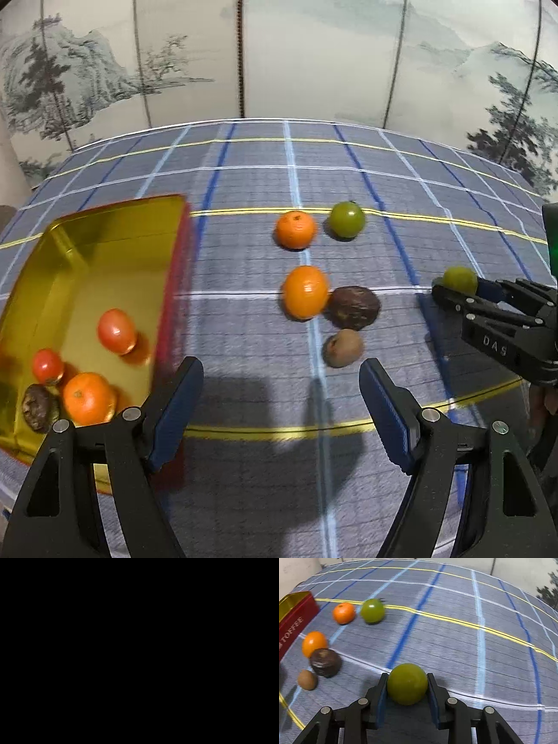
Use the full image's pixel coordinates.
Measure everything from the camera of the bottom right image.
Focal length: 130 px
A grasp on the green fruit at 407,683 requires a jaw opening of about 3.3 cm.
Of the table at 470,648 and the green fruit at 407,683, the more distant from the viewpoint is the table.
